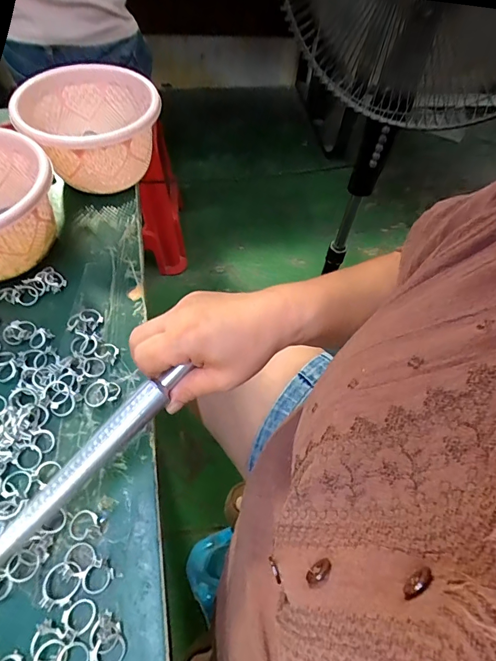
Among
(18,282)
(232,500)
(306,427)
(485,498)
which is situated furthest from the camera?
(232,500)

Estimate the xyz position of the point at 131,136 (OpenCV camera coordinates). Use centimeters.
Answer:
(-11.7, -19.7, 39.0)

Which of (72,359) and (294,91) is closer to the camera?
(72,359)

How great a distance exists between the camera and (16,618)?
0.247 meters

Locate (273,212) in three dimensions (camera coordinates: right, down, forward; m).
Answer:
(0.102, -0.471, 1.542)

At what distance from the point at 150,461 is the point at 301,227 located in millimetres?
1415

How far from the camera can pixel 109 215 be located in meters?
0.438

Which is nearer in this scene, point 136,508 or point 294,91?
point 136,508

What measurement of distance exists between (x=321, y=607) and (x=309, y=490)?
0.051 metres

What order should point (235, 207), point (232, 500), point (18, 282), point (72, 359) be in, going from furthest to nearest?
point (235, 207) > point (232, 500) > point (18, 282) > point (72, 359)

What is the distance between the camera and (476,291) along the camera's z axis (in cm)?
19.1

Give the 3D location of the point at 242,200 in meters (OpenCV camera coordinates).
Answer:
(-0.021, -0.517, 1.535)

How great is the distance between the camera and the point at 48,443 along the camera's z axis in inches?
11.95

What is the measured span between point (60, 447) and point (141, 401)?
8.5cm

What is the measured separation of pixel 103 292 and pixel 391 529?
0.320 meters

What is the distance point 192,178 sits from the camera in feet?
4.946

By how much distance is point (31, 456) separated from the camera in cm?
29.9

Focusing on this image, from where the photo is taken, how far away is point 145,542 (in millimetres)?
274

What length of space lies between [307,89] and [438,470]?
1.721 meters

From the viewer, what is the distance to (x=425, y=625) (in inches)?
4.85

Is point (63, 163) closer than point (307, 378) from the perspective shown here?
Yes

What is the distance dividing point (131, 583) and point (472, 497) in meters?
0.225

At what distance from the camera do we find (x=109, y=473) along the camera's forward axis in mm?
296
